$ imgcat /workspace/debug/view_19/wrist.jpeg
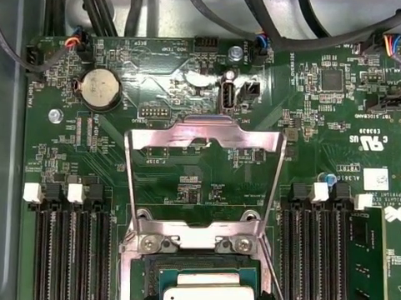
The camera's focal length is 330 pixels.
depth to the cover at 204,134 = 12 cm
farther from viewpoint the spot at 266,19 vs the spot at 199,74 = The spot at 199,74
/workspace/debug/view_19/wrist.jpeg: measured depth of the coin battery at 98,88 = 17 cm
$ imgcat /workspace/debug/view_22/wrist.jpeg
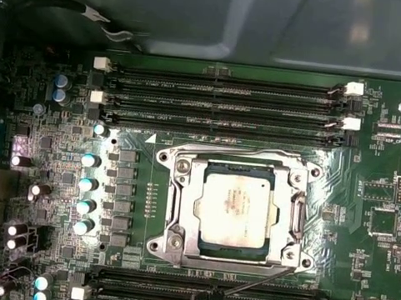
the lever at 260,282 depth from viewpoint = 20 cm
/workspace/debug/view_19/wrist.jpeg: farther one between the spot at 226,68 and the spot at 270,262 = The spot at 226,68
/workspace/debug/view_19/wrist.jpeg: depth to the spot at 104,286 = 16 cm
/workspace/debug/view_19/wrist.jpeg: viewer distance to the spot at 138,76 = 18 cm
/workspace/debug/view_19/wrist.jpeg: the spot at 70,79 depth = 17 cm
